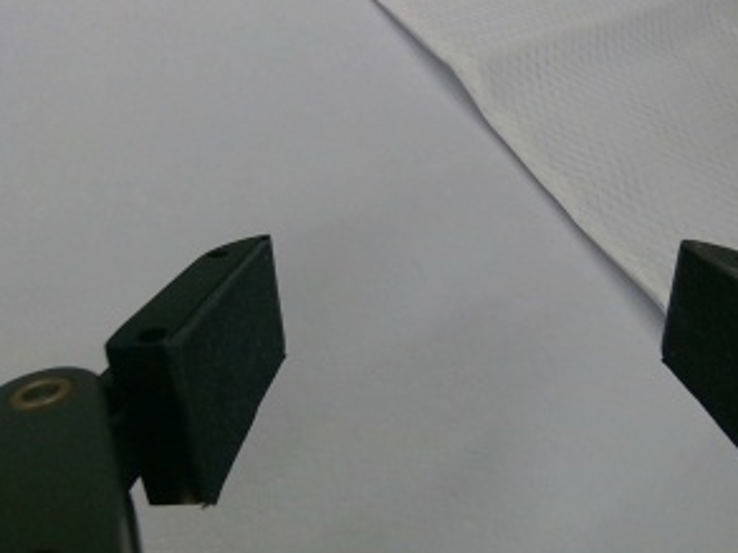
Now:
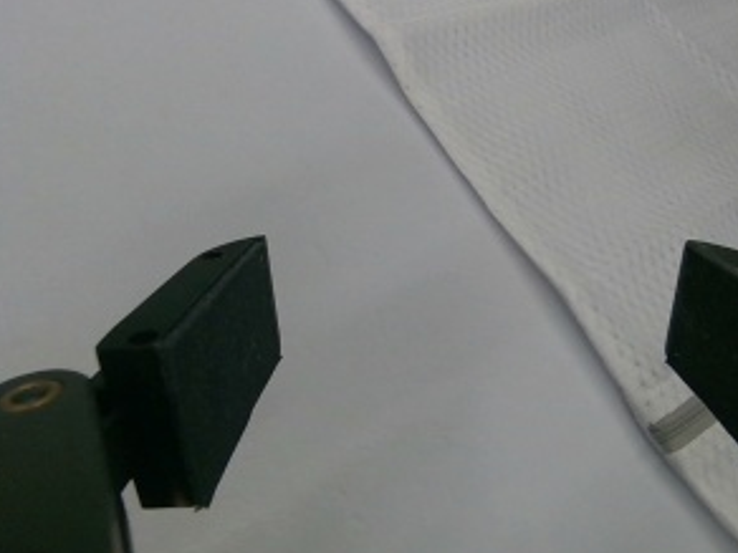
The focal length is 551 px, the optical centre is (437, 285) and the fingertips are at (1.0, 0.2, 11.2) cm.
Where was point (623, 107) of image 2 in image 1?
[698, 115]
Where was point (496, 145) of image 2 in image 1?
[575, 159]
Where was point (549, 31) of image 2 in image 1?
[618, 48]
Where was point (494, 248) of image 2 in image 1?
[580, 259]
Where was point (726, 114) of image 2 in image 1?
out of view
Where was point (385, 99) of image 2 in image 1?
[464, 122]
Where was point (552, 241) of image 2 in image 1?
[638, 248]
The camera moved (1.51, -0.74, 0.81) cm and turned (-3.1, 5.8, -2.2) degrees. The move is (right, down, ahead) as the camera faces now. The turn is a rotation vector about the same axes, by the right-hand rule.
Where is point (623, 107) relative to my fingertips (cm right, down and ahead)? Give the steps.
In image 1: (698, 115)
Lens distortion: small, but the shift is too small to rely on once the turn is undone
Depth by eye: about 29.6 cm
Right of the camera = (x - centre x) * depth / focal length = (623 - 437) * 29.6 / 551 = 10.0 cm
Down from the camera = (y - centre y) * depth / focal length = (107 - 285) * 29.6 / 551 = -9.6 cm
Offset = (right, down, depth) - fingertips = (10.0, -9.6, 29.6) - (1.0, 0.2, 11.2) = (9.0, -9.8, 18.4) cm
Would the fingertips close on that exact spot? no
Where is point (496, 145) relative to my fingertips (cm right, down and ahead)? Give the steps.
In image 1: (575, 159)
Lens distortion: small
With the camera's turn undone = (575, 159) rotated by (3.1, -5.8, 2.2) degrees = (524, 134)
Disparity in x = 524 - 496 = 28 px
Pixels from centre = 524 - 437 = 87 px
Depth = (focal length * move right - pixels from centre * move ahead) / disparity = (551 * 1.51 - 87 * 0.81) / 28 = (832.01 - 70.47) / 28 = 761.54 / 28 = 27.2 cm
Right of the camera = (x - centre x) * depth / focal length = (496 - 437) * 27.2 / 551 = 2.9 cm
Down from the camera = (y - centre y) * depth / focal length = (145 - 285) * 27.2 / 551 = -6.9 cm
Offset = (right, down, depth) - fingertips = (2.9, -6.9, 27.2) - (1.0, 0.2, 11.2) = (1.9, -7.1, 16.0) cm
Would the fingertips close on that exact spot? no
